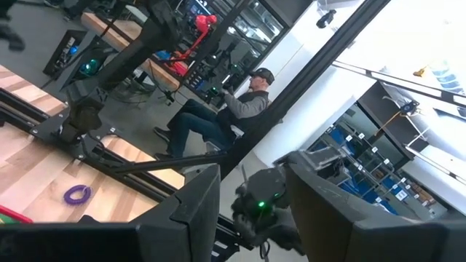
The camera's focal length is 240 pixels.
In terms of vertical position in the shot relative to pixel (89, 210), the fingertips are further up.
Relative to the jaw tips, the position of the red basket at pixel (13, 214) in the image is lower.
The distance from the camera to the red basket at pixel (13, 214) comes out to 349 mm.
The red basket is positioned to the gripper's left.
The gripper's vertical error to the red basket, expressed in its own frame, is 178 mm down.
